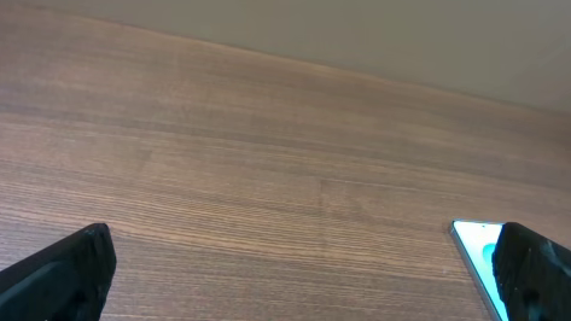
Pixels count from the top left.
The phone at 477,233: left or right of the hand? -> Right.
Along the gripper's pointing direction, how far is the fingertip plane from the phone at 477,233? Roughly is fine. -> Around 20 cm.
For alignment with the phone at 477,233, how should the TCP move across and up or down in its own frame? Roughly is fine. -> Right by 16 cm and down by 20 cm.
